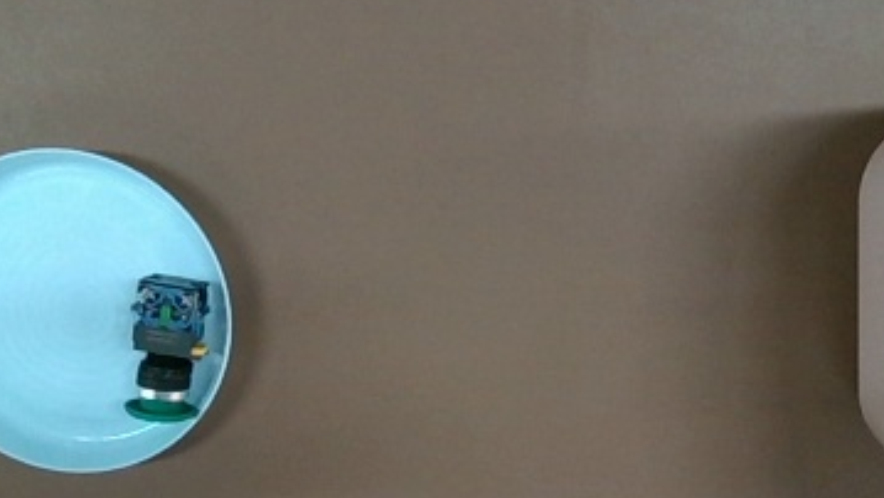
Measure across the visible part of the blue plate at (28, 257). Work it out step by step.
Actual size ≈ 18.2 cm
Opposite edges: (66, 151), (66, 469)
Apparent size = 469 - 151 = 318 px
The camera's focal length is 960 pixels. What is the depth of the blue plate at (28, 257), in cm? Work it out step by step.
Distance from the camera = focal length * actual size / apparent size = 960 * 18.2 / 318 = 54.9 cm
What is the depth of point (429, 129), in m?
0.52
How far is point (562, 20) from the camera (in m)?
0.51
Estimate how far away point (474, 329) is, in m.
0.55
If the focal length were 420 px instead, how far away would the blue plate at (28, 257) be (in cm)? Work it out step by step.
Distance from the camera = focal length * actual size / apparent size = 420 * 18.2 / 318 = 24.0 cm
